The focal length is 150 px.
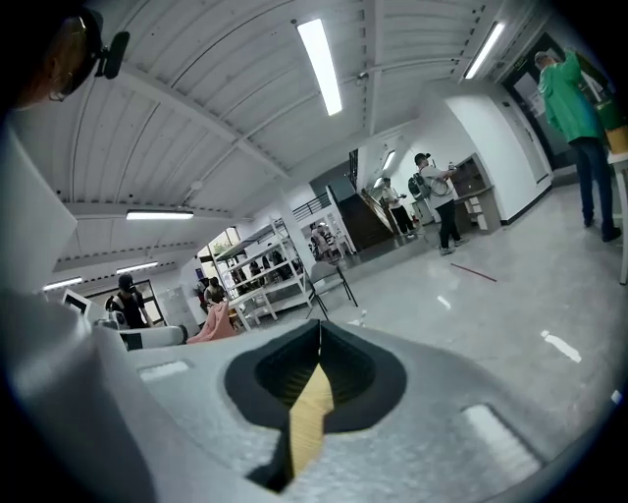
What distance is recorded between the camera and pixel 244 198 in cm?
365.0

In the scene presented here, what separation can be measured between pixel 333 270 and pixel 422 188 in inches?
79.17

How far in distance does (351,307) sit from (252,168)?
318.1cm

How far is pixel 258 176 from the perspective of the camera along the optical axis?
3017 millimetres

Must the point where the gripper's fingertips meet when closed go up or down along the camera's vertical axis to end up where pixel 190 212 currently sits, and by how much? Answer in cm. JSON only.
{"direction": "up", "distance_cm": 76.3}

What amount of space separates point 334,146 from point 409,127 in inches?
86.10

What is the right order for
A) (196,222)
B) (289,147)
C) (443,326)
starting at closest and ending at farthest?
(443,326)
(289,147)
(196,222)

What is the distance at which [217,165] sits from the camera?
2.10 m

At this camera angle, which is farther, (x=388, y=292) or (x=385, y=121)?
(x=385, y=121)

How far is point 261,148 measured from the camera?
2.27 m

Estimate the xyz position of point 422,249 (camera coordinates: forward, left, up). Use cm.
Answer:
(293.9, -236.2, 0.4)

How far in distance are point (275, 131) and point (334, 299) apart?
3.22m

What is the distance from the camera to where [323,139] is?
8.969 ft

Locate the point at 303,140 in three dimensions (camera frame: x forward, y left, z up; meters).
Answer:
(2.544, 0.267, 2.129)

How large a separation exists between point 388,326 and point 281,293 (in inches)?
127.68

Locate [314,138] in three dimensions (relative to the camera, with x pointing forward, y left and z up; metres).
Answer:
(2.565, 0.055, 2.219)

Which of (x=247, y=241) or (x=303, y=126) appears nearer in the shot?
(x=303, y=126)

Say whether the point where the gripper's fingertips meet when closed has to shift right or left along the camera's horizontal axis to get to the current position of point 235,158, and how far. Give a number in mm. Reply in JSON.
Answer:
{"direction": "left", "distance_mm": 1424}

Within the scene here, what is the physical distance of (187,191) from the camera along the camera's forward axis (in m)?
2.17

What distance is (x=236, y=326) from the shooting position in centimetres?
352.6

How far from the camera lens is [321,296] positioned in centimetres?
337.8

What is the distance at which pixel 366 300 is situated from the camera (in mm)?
2193

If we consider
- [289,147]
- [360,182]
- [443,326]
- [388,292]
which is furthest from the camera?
[360,182]

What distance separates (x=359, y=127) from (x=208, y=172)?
10.411 feet

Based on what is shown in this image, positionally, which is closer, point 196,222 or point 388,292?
point 388,292

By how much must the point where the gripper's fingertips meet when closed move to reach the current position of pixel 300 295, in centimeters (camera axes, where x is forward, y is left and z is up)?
(341.8, 39.6, -107.0)

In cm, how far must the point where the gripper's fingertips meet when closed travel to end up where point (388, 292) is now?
235.2
